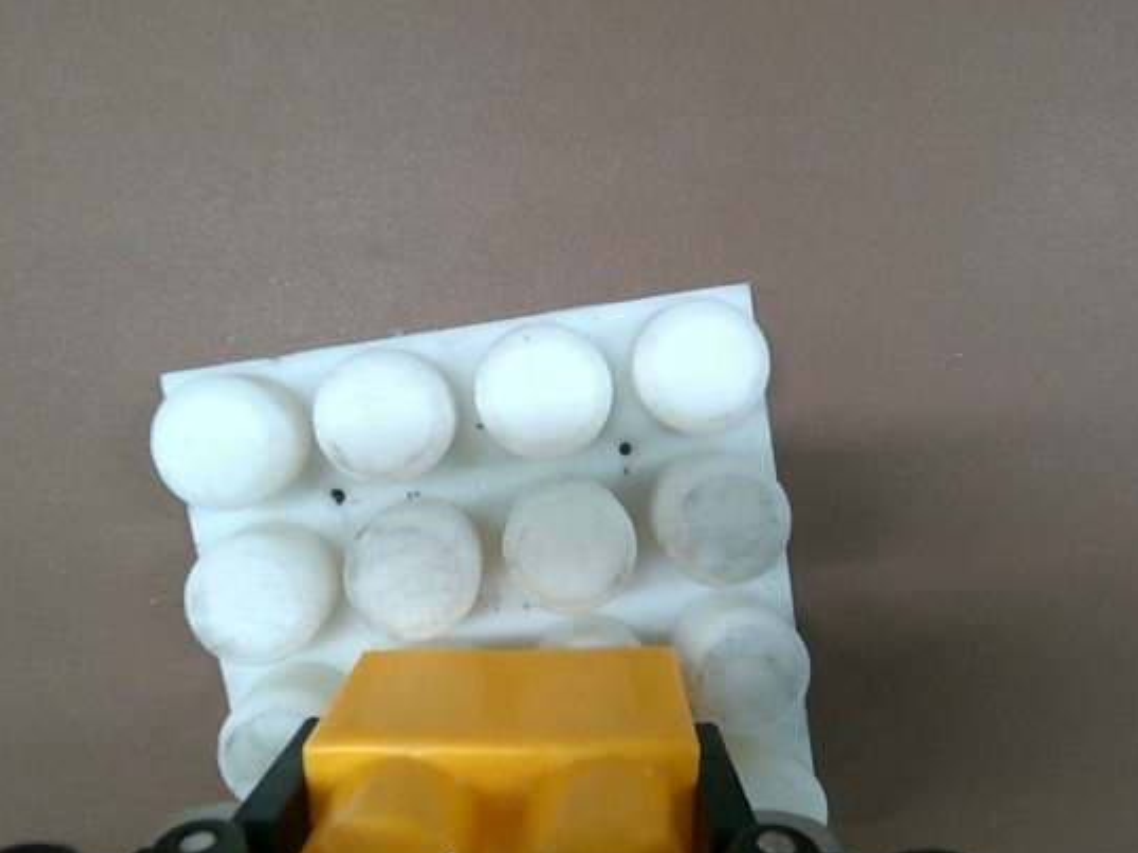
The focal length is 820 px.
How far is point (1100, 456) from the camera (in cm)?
19.1
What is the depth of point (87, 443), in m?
0.179
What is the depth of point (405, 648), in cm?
17.7
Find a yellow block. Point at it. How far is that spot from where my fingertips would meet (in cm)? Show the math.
Where the fingertips would meet: at (511, 757), depth ≈ 16.4 cm
Yellow block: at (487, 782), depth ≈ 12.3 cm
Ahead = object depth - fingertip depth = 12.3 - 16.4 = -4.1 cm
Right of the fingertips ≈ -0.1 cm
Down from the fingertips ≈ -1.2 cm
Straight-line distance = √(ahead² + right² + down²) = √((-4.1)² + (-0.1)² + (-1.2)²) = 4.3 cm
